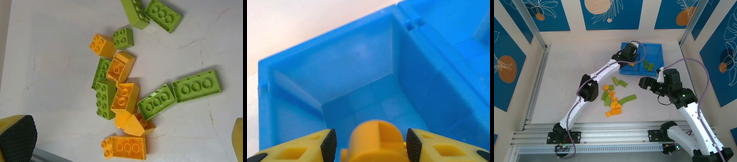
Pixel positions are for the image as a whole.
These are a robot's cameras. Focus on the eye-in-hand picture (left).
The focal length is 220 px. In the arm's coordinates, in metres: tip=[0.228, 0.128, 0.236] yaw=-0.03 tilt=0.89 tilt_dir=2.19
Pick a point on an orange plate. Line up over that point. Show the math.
Orange plate: pixel (124, 148)
Going straight down, the gripper lands at: (239, 105)
Error right in the image ≈ -0.170 m
Error up in the image ≈ -0.072 m
Image right, in the arm's axes = (cos(yaw), sin(yaw)) = (cos(-0.03), sin(-0.03)) = (1.000, -0.030)
Image up, in the arm's axes = (-sin(yaw), cos(yaw)) = (0.030, 1.000)
Move = error right × image right + error up × image up = -0.170 × (1.000, -0.030) + (-0.072) × (0.030, 1.000) = (-0.172, -0.067) m
Target = tip + move = (0.228, 0.128) + (-0.172, -0.067) = (0.056, 0.061) m
Length of the move = √((-0.172)² + (-0.067)²) = 0.185 m
Lined up before the move (within 0.02 m)? 0.185 ≥ 0.02, so no
